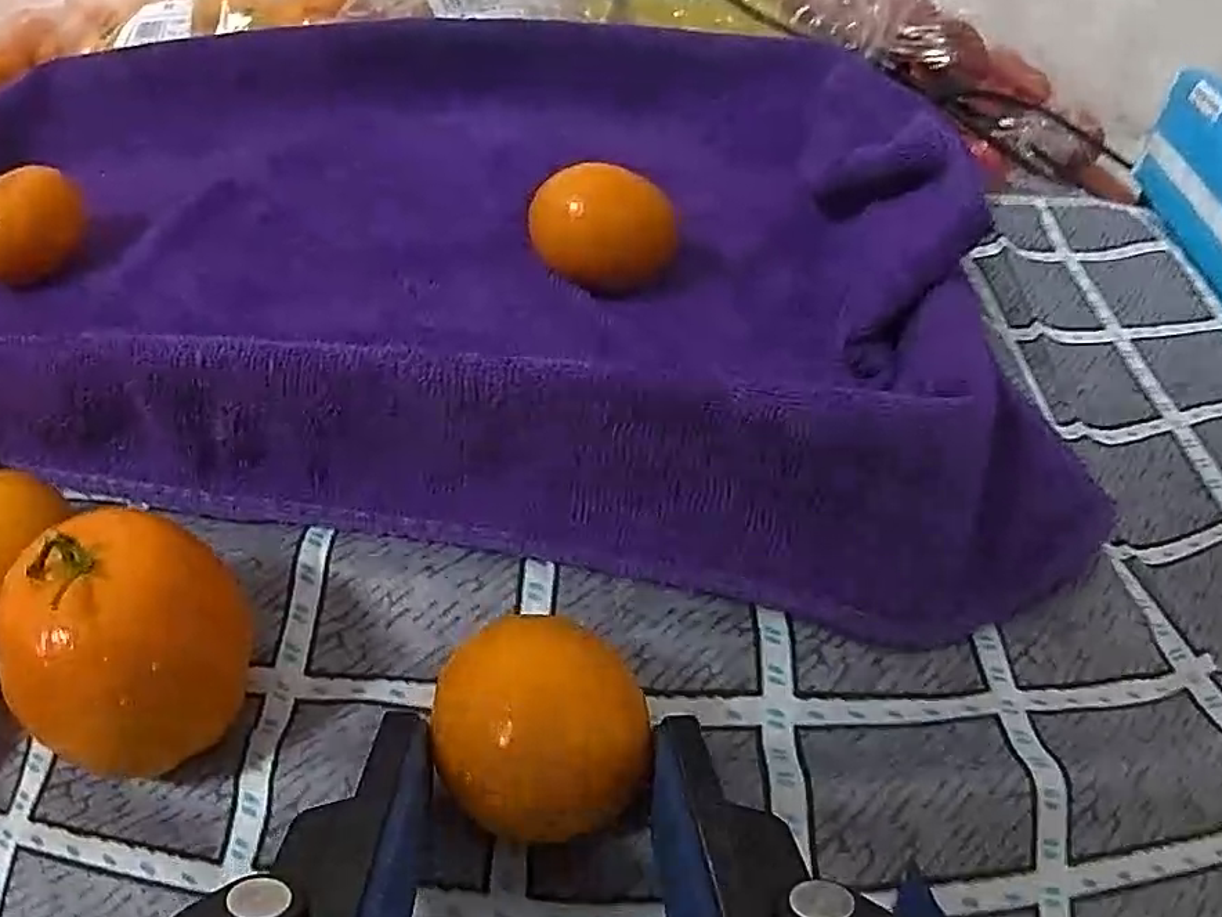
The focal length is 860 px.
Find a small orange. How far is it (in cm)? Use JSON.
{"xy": [541, 760], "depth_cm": 10.5}
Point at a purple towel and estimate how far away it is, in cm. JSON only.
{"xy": [358, 358], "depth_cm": 14.1}
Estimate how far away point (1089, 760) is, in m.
0.118
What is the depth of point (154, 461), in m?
0.158
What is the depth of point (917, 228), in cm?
16.2
